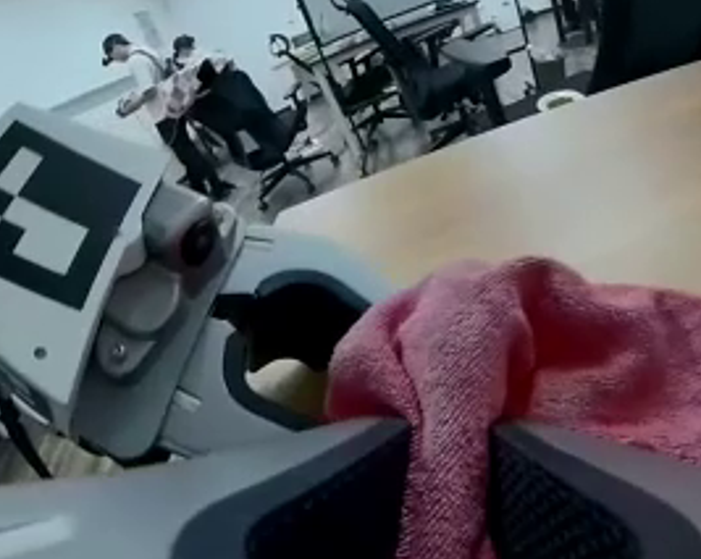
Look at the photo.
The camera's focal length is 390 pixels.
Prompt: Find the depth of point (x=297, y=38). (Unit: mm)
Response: 4864 mm

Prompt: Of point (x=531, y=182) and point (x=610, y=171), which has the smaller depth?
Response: point (x=610, y=171)

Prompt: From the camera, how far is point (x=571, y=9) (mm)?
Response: 3045 mm

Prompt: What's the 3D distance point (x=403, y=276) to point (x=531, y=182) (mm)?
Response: 130 mm

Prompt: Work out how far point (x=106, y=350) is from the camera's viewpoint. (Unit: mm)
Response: 140 mm

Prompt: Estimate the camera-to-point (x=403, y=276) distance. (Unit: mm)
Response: 281 mm

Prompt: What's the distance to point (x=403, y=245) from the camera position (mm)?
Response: 310 mm

